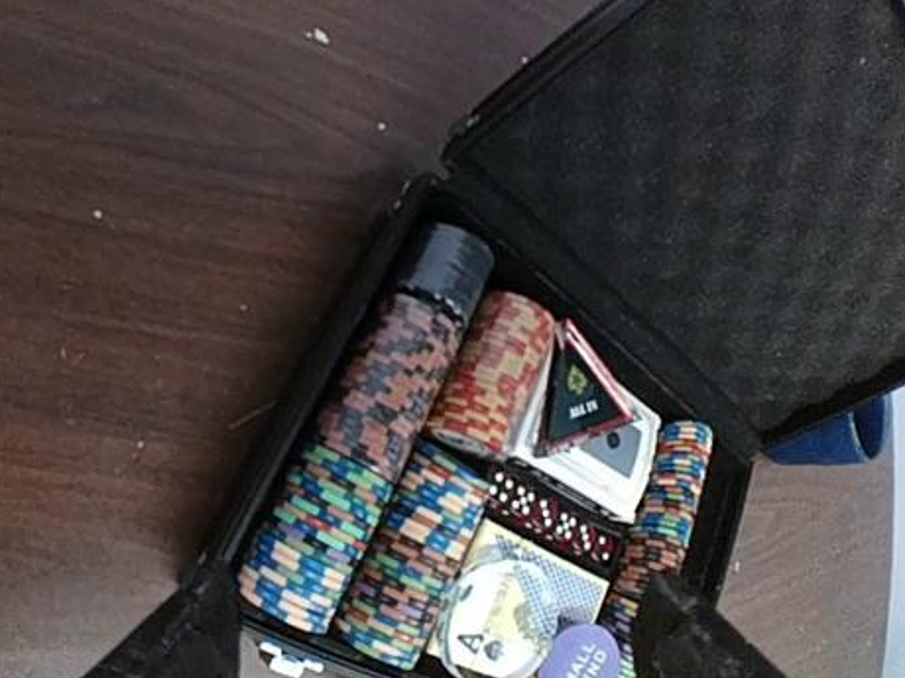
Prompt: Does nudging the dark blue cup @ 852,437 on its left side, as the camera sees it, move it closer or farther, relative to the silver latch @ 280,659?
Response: Farther

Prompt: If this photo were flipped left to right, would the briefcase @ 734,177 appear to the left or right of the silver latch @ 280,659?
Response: Left

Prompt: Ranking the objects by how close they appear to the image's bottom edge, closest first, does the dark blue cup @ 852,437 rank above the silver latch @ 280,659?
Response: No

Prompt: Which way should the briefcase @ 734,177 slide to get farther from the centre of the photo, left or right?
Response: Right

